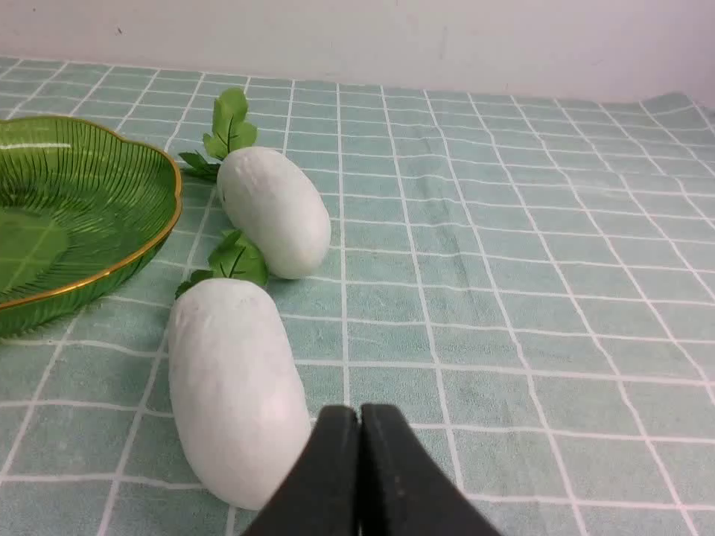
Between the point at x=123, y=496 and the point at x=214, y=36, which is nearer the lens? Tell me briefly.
I'd say the point at x=123, y=496.
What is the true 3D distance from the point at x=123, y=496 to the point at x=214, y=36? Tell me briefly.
That's roughly 58.1cm.
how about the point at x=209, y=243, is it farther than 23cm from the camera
Yes
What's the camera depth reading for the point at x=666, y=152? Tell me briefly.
65.1cm or so.
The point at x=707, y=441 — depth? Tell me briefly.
I'd say 32.4cm.
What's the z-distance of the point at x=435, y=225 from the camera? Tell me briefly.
It's about 49.3cm away.
